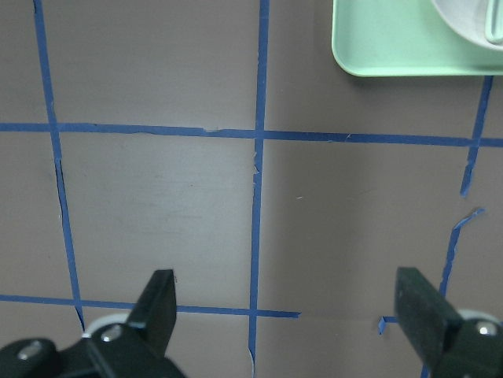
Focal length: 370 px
the tray seen at (381, 37) observed depth: 37cm.
fingers-to-tray seen at (381, 37) vertical offset, tool frame: Up: 14cm.
the tray seen at (381, 37) L/R of the jaws: Right.
